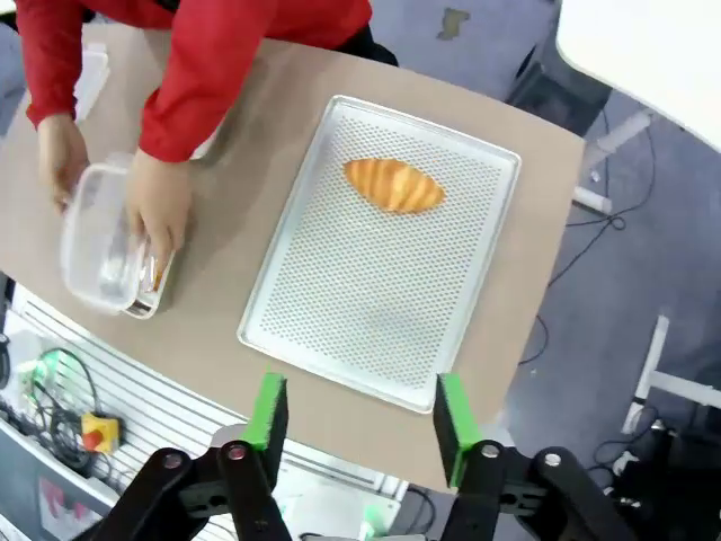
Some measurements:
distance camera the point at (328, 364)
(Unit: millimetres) 584
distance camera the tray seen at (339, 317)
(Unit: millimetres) 586
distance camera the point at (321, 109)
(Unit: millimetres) 607
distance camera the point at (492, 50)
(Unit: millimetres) 1518
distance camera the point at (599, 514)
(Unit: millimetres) 73
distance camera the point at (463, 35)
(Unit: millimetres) 1529
